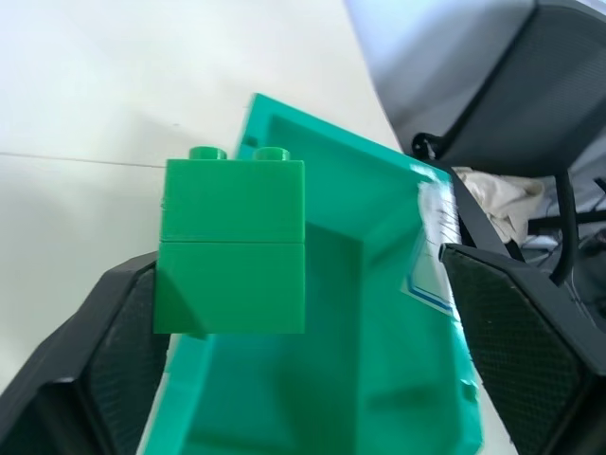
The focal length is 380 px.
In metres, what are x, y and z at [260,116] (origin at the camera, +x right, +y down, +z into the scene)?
(-0.021, -0.063, 0.211)

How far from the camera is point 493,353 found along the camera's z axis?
77 mm

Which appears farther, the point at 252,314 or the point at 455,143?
the point at 455,143

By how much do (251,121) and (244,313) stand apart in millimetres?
145

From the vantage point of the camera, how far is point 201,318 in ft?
0.277

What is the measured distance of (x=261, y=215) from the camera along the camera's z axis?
0.295ft

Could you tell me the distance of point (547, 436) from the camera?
2.45 inches

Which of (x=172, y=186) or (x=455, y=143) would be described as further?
(x=455, y=143)

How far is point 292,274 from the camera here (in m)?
0.090

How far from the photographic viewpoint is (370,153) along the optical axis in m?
0.229

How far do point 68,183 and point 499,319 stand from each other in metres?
0.272

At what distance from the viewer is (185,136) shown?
0.318m

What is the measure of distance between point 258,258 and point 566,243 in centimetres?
102.9

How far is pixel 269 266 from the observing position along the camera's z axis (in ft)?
0.289

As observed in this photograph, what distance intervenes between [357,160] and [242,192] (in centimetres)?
15.5

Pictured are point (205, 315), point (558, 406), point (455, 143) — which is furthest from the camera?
point (455, 143)

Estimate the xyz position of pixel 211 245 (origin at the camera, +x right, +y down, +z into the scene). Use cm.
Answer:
(-2.0, 0.4, 8.6)
